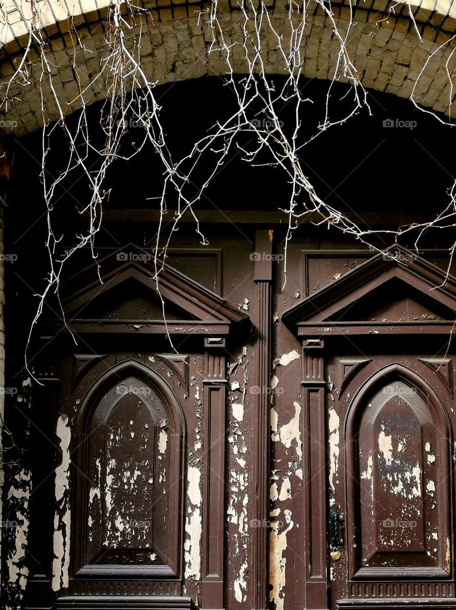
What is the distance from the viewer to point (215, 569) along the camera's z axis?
3653 millimetres

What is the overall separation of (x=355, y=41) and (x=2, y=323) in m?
2.55

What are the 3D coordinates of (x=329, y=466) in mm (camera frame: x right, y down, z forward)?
(602, 959, 3808)

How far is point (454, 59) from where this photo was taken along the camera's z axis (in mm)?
3615

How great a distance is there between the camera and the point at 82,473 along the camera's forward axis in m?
3.81

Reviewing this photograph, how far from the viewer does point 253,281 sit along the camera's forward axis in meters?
4.01

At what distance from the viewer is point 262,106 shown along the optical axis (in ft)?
13.4

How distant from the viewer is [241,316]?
388cm

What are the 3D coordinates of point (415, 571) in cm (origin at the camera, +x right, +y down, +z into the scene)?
(109, 155, 365)

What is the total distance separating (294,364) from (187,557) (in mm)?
1299

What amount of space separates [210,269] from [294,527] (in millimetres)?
1631

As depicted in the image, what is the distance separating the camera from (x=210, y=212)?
406 centimetres

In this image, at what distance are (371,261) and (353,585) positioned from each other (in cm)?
191

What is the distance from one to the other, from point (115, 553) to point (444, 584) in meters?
1.92

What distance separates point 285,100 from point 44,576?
9.72 feet

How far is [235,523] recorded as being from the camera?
3.74 metres

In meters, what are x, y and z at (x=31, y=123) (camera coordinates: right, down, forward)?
(-1.12, -1.03, 3.87)

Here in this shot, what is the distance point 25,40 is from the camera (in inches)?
136
